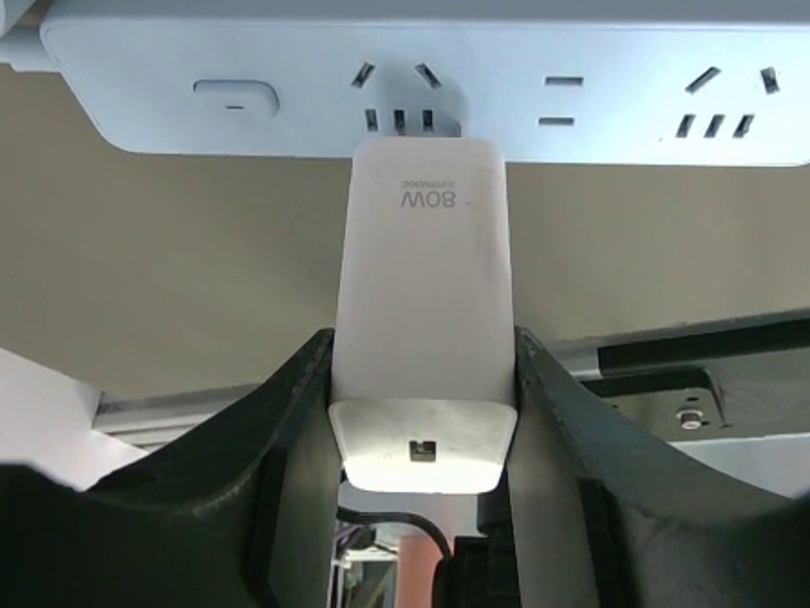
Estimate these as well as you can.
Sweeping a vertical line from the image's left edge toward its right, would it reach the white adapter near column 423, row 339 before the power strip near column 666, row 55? yes
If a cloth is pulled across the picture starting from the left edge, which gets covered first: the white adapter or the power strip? the white adapter
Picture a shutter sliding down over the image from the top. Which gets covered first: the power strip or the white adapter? the power strip
